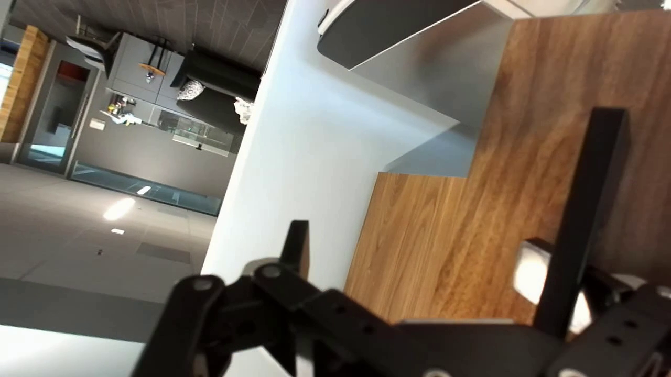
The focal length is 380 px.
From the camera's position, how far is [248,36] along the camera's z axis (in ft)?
14.545

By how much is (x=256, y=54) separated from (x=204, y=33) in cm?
66.1

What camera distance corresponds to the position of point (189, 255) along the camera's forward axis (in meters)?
4.427

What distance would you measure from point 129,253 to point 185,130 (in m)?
3.050

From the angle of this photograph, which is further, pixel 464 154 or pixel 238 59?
pixel 238 59

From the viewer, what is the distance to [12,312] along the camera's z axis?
69.58 inches

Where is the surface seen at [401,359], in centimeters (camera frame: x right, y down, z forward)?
(1.2, 3.2, 7.3)

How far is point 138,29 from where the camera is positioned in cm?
531.9

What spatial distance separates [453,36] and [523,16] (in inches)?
3.70

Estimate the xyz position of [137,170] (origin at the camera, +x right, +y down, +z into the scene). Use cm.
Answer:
(-342.6, -33.1, 654.7)

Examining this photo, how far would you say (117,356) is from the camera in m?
1.717

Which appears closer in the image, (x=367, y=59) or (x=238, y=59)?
(x=367, y=59)

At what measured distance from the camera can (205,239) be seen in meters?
5.311

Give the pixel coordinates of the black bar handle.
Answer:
(581, 214)

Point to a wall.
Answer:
(315, 157)

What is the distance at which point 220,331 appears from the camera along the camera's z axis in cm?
10.9

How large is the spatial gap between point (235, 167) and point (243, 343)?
83.6 cm

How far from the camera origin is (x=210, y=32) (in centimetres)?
466.6

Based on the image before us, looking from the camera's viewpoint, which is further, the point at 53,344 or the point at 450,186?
the point at 53,344
